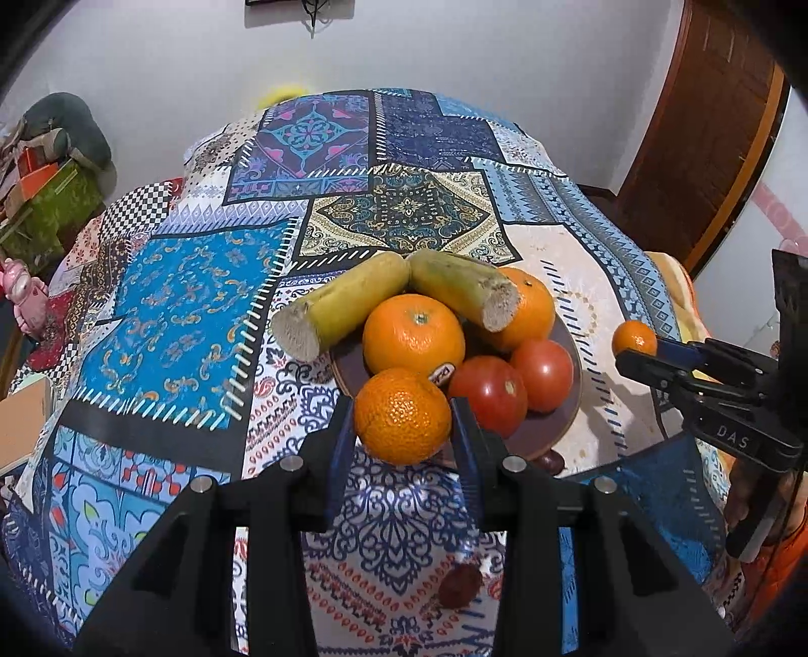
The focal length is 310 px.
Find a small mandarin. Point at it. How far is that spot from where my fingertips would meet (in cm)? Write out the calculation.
Where the fingertips would meet: pixel (404, 406), depth ≈ 13.1 cm
Small mandarin: pixel (403, 416), depth ≈ 10.6 cm
Forward = object depth − fingertip depth = 10.6 − 13.1 = -2.5 cm
Right of the fingertips ≈ 0.0 cm
Down from the fingertips ≈ -0.3 cm
Distance = √(forward² + right² + down²) = √((-2.5)² + 0.0² + (-0.3)²) = 2.5 cm
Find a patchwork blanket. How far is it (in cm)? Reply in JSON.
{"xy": [192, 303], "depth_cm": 23.1}
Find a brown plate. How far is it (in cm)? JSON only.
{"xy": [569, 405], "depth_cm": 19.7}
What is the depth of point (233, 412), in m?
0.175
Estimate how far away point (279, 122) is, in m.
0.386
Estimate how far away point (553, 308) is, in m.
0.214
